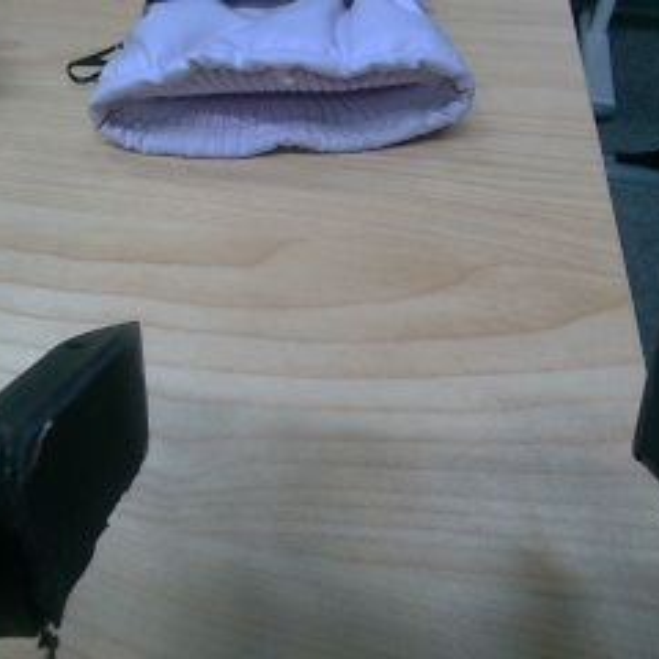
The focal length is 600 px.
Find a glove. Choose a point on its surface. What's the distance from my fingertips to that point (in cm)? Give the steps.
Where the fingertips would meet: pixel (378, 363), depth ~ 11.2 cm
Glove: pixel (240, 78), depth ~ 17.5 cm
Ahead = object depth - fingertip depth = 17.5 - 11.2 = 6.3 cm
Right of the fingertips ~ -3.6 cm
Down from the fingertips ~ -8.0 cm
Straight-line distance = sqrt(ahead**2 + right**2 + down**2) = sqrt(6.3**2 + (-3.6)**2 + (-8.0)**2) = 10.8 cm
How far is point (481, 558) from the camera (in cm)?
11.1
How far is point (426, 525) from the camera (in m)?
0.116
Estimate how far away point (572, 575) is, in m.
0.110
